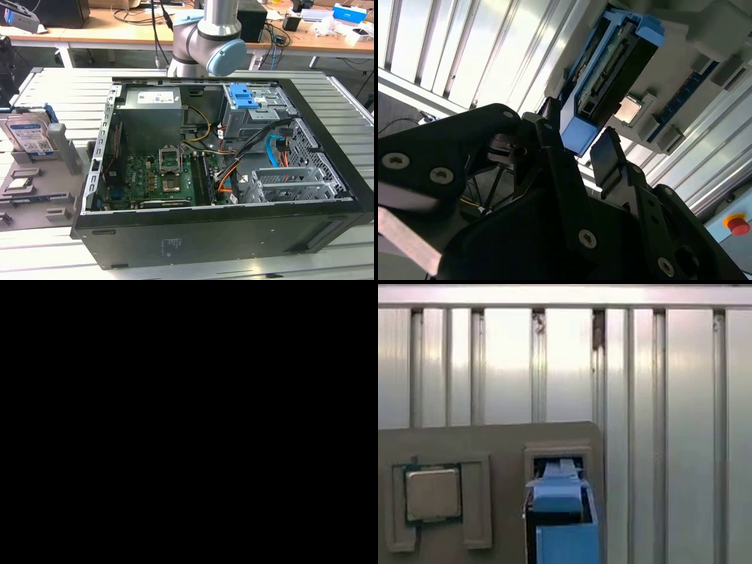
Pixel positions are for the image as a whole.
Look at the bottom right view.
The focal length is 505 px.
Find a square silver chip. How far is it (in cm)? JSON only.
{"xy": [433, 493], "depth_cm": 31.0}
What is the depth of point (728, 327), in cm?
33.6
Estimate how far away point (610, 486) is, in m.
0.329
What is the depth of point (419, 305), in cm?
33.2
